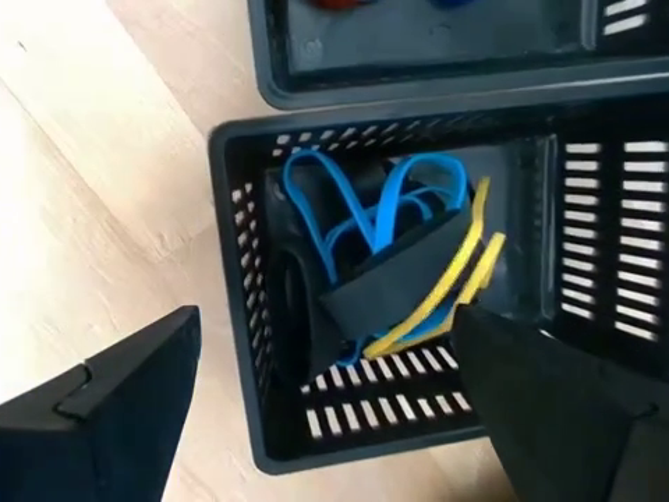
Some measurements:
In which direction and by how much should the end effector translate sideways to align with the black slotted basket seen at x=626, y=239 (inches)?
right 4.6 inches
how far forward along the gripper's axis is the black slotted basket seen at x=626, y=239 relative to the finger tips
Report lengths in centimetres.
6.3 centimetres
